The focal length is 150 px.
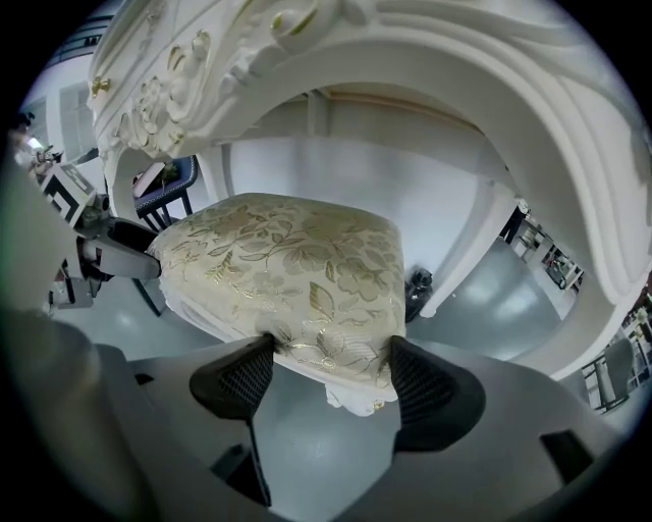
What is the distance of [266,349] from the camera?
0.08 m

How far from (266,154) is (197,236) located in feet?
1.55

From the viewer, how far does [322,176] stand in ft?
1.43

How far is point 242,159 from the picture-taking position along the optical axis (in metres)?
0.47

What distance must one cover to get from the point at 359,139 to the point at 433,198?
26.3 centimetres

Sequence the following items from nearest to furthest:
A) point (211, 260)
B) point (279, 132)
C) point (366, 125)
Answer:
point (211, 260) < point (366, 125) < point (279, 132)

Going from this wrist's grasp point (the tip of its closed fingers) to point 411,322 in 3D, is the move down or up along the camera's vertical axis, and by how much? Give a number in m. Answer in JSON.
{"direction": "down", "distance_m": 0.185}

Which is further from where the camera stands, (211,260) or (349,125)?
(349,125)

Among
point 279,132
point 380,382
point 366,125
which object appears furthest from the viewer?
point 279,132

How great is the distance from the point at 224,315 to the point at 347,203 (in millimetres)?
453

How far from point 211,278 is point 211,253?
2.3 cm

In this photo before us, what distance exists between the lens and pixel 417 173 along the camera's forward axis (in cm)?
34.8

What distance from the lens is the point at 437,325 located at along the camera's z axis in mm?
519

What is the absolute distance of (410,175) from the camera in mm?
358

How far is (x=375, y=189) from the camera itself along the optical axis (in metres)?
0.41

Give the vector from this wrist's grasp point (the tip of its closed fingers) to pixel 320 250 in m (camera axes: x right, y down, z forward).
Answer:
(0.001, -0.061, 0.003)

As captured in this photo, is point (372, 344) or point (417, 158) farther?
point (417, 158)

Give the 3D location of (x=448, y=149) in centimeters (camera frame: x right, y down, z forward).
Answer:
(30.6, -28.5, 27.6)

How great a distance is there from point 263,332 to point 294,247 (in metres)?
0.06

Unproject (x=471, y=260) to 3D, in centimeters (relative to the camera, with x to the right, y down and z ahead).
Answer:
(40.2, -0.3, 33.9)

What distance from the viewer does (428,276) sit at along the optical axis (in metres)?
0.43

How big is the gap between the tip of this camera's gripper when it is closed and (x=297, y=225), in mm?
85

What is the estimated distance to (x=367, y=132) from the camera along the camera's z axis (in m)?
0.32

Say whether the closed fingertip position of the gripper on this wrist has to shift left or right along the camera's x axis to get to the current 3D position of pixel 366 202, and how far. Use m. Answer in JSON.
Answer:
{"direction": "right", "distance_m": 0.123}

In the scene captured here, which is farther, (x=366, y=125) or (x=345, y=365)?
(x=366, y=125)

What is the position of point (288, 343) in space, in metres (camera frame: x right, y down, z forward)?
(-0.023, 0.048, 0.083)

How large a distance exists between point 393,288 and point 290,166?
49.8cm
